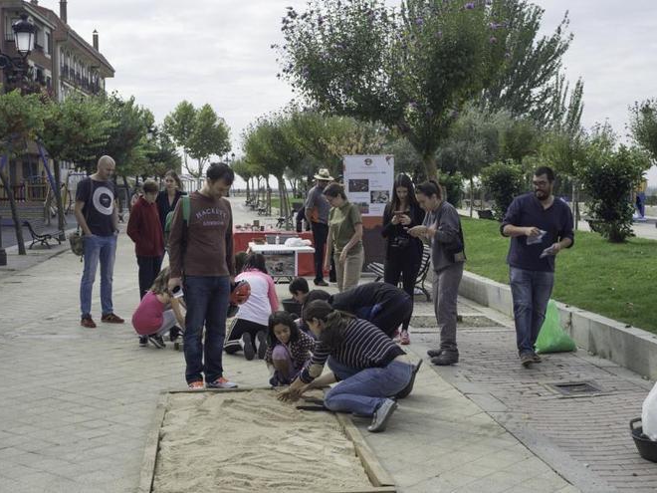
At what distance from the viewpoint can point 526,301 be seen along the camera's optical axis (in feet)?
26.1

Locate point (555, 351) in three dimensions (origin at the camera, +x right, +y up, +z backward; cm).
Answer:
(219, -101, -847)

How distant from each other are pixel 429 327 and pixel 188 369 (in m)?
3.99

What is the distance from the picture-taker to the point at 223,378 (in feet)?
22.6

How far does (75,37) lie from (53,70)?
5.78 metres

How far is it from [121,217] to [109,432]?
3462 centimetres

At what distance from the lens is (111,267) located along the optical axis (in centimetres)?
1009

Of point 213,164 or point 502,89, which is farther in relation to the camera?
point 502,89

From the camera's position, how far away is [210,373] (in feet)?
22.5

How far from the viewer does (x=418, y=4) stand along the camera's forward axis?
17847 millimetres

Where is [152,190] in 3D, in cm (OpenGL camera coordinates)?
(-202, 64, -991)

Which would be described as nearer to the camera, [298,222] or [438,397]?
[438,397]

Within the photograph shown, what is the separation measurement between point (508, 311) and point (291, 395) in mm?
5440

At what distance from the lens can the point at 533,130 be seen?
41.9 metres

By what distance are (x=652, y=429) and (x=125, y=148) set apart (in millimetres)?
37788

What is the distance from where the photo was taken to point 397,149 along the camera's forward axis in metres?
41.0

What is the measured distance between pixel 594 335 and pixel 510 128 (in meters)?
34.2

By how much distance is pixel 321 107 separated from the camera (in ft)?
57.3

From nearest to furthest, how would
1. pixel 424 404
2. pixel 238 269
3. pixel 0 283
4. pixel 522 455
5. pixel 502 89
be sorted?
pixel 522 455
pixel 424 404
pixel 238 269
pixel 0 283
pixel 502 89

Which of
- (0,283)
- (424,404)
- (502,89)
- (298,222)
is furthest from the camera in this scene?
(502,89)

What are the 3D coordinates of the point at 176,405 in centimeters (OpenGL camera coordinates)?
(-109, -115, -622)

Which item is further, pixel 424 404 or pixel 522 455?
pixel 424 404

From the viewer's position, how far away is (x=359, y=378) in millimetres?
6082
